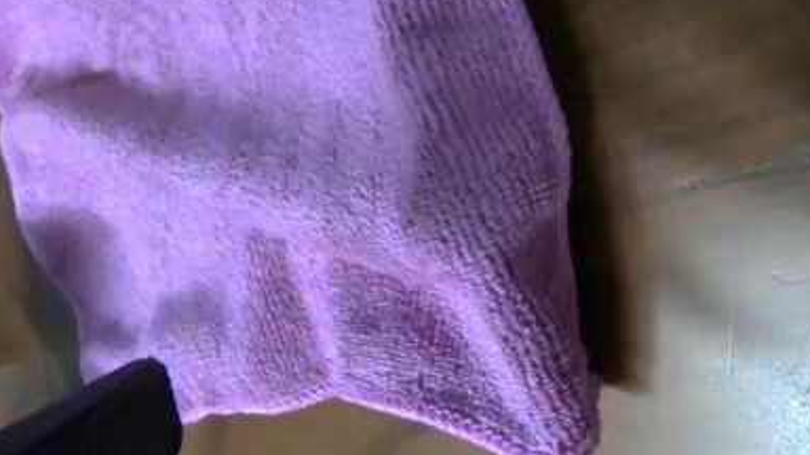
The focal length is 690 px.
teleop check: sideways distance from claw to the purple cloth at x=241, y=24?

6.8 cm to the left.

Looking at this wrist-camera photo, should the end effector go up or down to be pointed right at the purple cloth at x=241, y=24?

Up.

